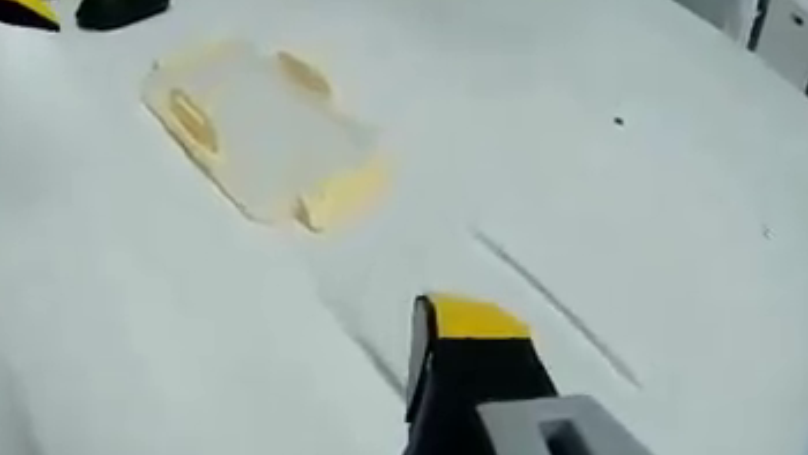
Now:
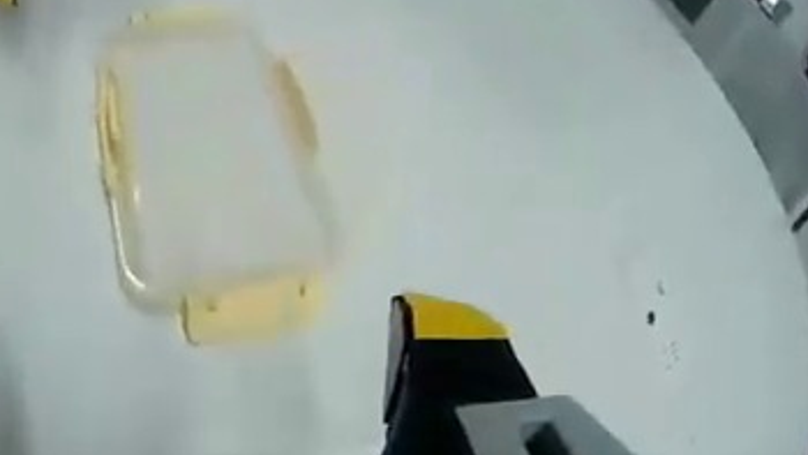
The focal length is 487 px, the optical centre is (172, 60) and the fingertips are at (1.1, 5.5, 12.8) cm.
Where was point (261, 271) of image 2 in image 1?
[333, 173]
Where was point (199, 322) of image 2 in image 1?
[319, 213]
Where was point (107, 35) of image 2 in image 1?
[141, 80]
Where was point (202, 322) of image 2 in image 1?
[320, 212]
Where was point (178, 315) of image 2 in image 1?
[295, 217]
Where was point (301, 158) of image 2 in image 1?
[321, 101]
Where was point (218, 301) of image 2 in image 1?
[324, 194]
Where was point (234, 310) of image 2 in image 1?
[335, 197]
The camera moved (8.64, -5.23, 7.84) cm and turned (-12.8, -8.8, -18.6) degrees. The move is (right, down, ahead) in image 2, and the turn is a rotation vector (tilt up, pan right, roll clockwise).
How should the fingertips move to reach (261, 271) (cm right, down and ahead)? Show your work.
Match in image 1: (333, 173)
Lens distortion: large, but it mostly cancels out here
Without the rotation = (333, 173) rotated by (12.8, 8.8, 18.6) degrees = (383, 125)
Parallax in y = 125 - 271 = -146 px
Pixels from centre = 125 - 60 = 65 px
Depth = (focal length * move down - pixels from centre * move ahead) / parallax = (487 * (-5.23) - 65 * 7.84) / (-146) = (-2547.01 - 509.6) / (-146) = -3056.61 / (-146) = 20.9 cm
Right of the camera ~ 4.2 cm
Down from the camera ~ 9.8 cm
Offset = (right, down, depth) - fingertips = (4.2, 9.8, 20.9) - (1.1, 5.5, 12.8) = (3.1, 4.3, 8.1) cm
Between the fingers? no
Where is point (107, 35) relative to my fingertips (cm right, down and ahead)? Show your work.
Match in image 1: (141, 80)
Lens distortion: small
Without the rotation = (141, 80) rotated by (12.8, 8.8, 18.6) degrees = (228, -27)
Parallax in x = 228 - 107 = 121 px
Pixels from centre = 228 - 172 = 56 px
Depth = (focal length * move right - pixels from centre * move ahead) / parallax = (487 * 8.64 - 56 * 7.84) / 121 = (4207.68 - 439.04) / 121 = 3768.64 / 121 = 31.1 cm
Right of the camera = (x - centre x) * depth / focal length = (107 - 172) * 31.1 / 487 = -4.2 cm
Down from the camera = (y - centre y) * depth / focal length = (35 - 60) * 31.1 / 487 = -1.6 cm
Offset = (right, down, depth) - fingertips = (-4.2, -1.6, 31.1) - (1.1, 5.5, 12.8) = (-5.3, -7.1, 18.3) cm
Between the fingers? no
